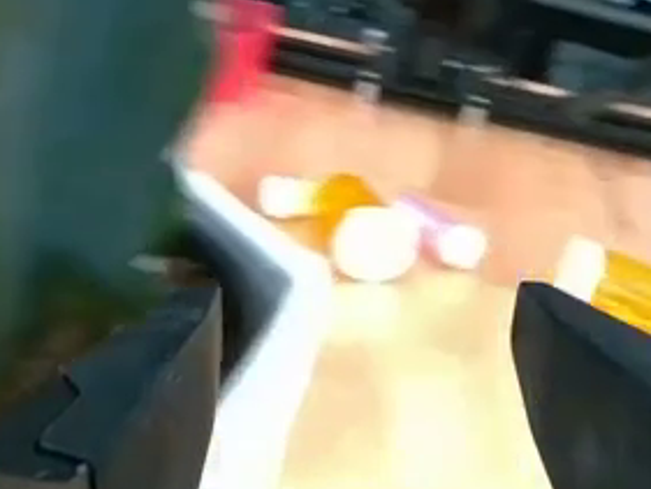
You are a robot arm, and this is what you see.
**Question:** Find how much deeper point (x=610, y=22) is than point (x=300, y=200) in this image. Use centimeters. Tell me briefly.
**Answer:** Point (x=610, y=22) is 57.3 cm farther back.

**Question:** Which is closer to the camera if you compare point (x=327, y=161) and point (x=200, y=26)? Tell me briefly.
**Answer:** Point (x=200, y=26) is nearer.

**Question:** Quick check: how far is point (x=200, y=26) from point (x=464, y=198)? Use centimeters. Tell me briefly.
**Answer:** Roughly 48.7 cm.

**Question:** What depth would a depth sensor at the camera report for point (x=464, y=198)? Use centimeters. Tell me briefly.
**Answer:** 59.4 cm, roughly.

